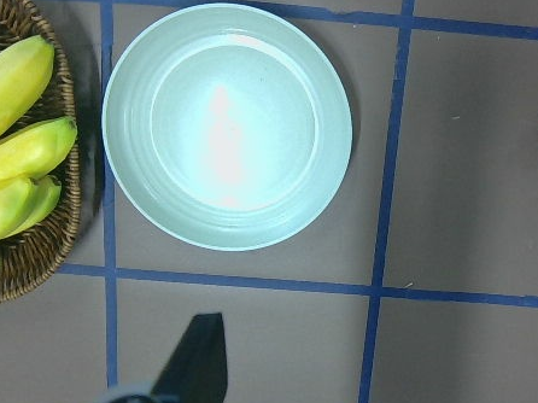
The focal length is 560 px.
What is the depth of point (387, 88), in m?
0.466
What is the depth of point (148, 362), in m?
0.529
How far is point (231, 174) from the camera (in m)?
0.474
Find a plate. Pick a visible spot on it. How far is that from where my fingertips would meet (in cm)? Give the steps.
Where the fingertips would meet: pixel (394, 323), depth ≈ 15.9 cm
Plate: pixel (227, 116), depth ≈ 46.3 cm
Ahead = object depth - fingertip depth = 46.3 - 15.9 = 30.4 cm
Right of the fingertips ≈ -11.5 cm
Down from the fingertips ≈ -9.6 cm
Total distance = √(ahead² + right² + down²) = √(30.4² + (-11.5)² + (-9.6)²) = 33.9 cm
